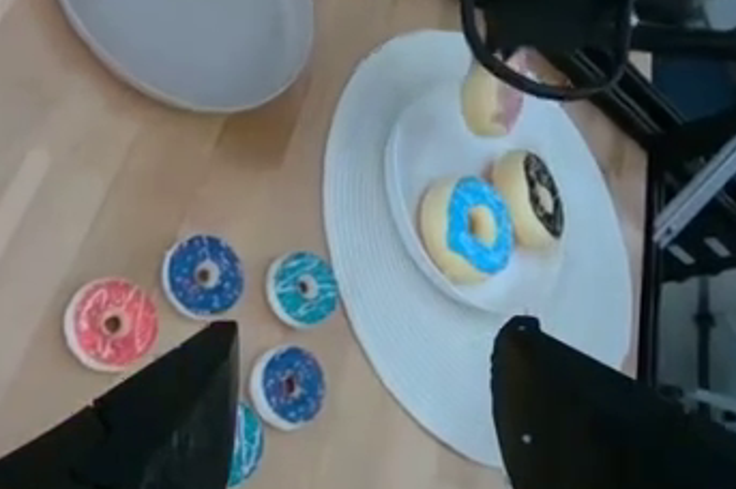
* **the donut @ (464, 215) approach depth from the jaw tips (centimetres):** 38.8
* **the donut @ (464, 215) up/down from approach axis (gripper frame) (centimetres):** down by 11.3
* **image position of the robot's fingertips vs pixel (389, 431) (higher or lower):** higher
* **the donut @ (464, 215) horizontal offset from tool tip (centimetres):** right by 10.8
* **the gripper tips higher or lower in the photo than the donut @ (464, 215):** lower
